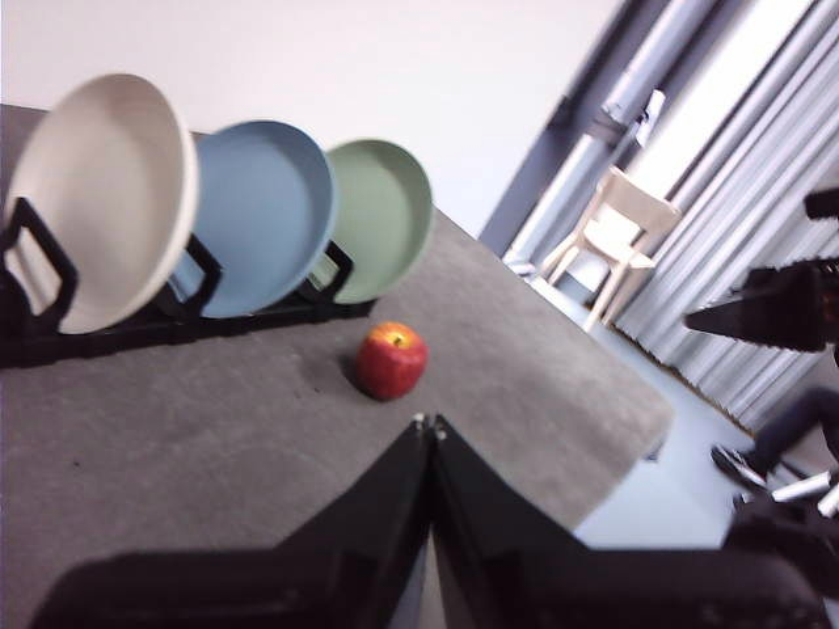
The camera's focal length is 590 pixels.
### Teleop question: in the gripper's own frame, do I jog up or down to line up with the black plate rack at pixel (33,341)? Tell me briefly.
The gripper should go down.

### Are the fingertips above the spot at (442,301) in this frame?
No.

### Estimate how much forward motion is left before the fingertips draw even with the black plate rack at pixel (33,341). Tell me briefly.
Around 284 mm to go.

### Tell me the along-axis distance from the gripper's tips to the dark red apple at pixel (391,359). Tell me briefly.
Looks like 404 mm.

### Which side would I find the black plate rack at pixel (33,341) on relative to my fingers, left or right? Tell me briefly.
My answer: left.

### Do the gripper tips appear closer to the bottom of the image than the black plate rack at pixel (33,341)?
Yes.

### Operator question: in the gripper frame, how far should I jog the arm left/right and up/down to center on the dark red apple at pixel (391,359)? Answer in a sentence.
It's 36 mm left and 168 mm down in the gripper's frame.

